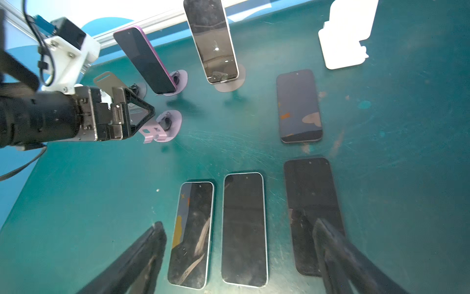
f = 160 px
Input: Would a leftward sideways sweep of the gripper, in the camera's view, be the direction that could clip the dark phone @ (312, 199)?
Output: no
Input: A hand reaching in from which edge of the photo is less likely to knock the dark phone, left or right?
Output: left
